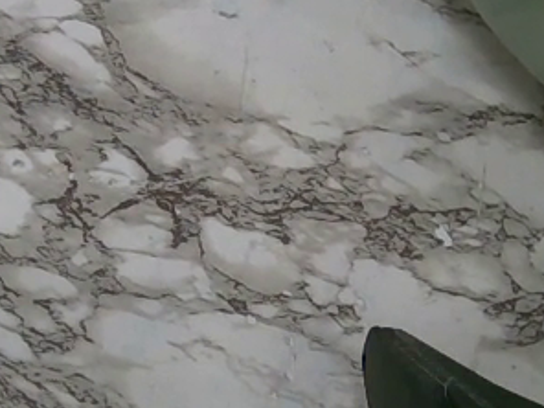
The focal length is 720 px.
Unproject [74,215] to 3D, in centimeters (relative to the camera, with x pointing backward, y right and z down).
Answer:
(-24.7, -6.9, 0.4)

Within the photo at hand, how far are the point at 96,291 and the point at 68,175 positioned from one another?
0.044 meters

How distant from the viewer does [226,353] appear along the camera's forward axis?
0.244m

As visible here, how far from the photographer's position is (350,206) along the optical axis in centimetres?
28.8

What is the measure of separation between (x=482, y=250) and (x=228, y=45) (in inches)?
5.22

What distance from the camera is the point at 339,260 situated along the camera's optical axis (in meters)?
0.276

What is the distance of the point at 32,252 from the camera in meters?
0.236

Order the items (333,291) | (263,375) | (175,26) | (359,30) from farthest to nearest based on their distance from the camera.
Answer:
1. (359,30)
2. (175,26)
3. (333,291)
4. (263,375)

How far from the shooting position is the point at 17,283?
230 millimetres

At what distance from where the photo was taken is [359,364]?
0.260 m

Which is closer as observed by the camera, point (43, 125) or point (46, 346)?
point (46, 346)

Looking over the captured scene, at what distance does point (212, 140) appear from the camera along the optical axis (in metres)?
0.279

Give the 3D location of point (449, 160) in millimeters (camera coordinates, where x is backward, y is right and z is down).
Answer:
(-315, 73, -17)

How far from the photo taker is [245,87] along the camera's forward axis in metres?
0.295

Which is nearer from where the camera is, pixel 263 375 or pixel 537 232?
pixel 263 375

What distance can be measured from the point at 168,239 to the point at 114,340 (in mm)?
42

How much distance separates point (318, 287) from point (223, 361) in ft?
0.155

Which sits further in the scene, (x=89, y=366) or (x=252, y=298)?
(x=252, y=298)

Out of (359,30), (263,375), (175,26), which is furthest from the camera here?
(359,30)

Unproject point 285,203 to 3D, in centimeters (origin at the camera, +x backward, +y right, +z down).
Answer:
(-27.8, 0.5, 0.0)

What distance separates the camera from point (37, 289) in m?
0.231

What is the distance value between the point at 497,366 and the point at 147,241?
0.459ft

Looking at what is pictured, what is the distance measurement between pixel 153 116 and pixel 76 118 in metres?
0.029
